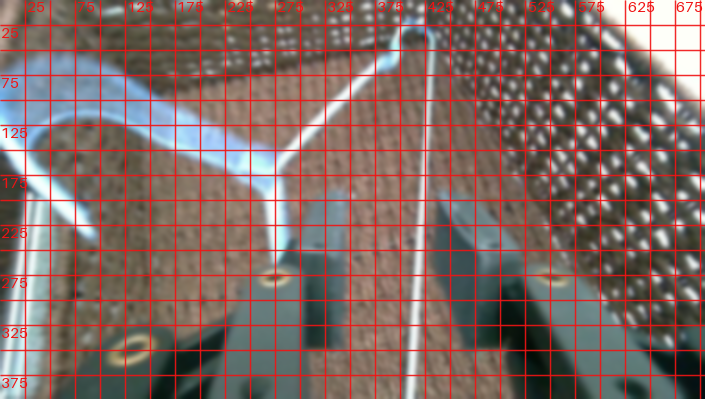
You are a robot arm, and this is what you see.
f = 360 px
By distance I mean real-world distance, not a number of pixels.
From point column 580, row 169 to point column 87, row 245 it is 26.1 centimeters.
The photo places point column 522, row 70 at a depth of 22.0 centimeters.
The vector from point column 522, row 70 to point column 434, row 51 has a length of 11.3 centimeters.
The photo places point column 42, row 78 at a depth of 17.8 centimeters.
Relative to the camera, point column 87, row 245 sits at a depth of 17.8 centimeters.
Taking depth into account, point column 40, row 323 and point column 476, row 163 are 25.7 centimeters apart.
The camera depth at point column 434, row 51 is 31.6 centimeters.
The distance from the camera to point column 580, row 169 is 19.7 centimeters.
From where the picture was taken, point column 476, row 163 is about 26.2 centimeters away.
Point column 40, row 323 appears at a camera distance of 14.4 centimeters.
